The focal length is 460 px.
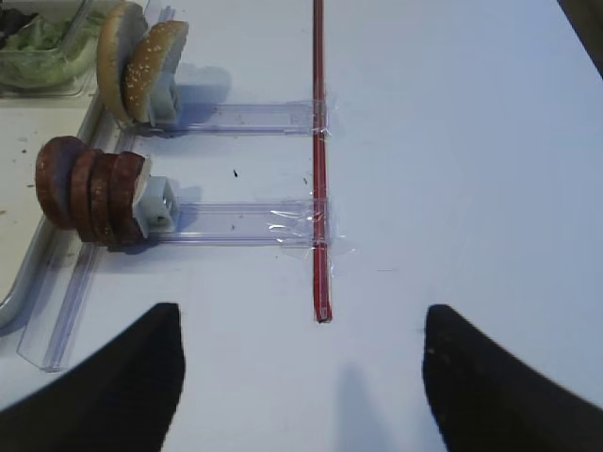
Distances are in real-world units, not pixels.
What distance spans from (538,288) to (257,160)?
9.06 inches

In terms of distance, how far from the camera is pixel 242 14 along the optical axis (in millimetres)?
514

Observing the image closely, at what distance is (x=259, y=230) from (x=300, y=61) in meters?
0.206

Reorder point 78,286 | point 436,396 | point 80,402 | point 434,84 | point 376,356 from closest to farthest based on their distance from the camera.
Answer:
1. point 80,402
2. point 436,396
3. point 376,356
4. point 78,286
5. point 434,84

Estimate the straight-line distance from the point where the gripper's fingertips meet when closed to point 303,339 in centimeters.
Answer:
18.1

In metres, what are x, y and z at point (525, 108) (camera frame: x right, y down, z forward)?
(0.200, -0.093, 0.418)

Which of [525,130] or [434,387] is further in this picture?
[525,130]

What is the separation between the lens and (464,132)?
0.401 meters

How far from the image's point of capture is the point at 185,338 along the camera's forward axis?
0.296 m

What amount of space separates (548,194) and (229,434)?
0.288 meters

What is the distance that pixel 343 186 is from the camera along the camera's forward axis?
0.367 meters

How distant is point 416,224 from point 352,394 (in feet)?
0.439

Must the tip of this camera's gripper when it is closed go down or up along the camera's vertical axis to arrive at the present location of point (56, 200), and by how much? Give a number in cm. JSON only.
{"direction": "up", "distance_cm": 4.0}

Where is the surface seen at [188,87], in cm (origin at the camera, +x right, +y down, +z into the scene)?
(-11.0, -11.9, 44.1)

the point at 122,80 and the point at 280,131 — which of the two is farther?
the point at 280,131

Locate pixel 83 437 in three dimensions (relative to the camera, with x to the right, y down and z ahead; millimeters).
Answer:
(-33, 34, 70)

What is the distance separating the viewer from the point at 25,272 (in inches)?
11.82

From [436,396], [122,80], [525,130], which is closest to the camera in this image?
[436,396]

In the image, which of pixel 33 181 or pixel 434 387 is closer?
pixel 434 387

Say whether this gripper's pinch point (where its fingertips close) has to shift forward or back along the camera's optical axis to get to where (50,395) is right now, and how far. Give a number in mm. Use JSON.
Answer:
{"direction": "back", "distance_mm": 43}

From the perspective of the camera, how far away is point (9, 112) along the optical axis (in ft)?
1.375

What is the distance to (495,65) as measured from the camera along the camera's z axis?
456 millimetres

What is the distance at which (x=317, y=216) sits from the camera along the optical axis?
350 millimetres

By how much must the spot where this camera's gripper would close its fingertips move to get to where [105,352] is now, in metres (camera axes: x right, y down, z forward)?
(-0.039, -0.005, -0.028)

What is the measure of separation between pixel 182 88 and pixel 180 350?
0.366m

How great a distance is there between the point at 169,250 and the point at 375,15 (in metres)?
0.349

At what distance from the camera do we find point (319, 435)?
26.1 centimetres
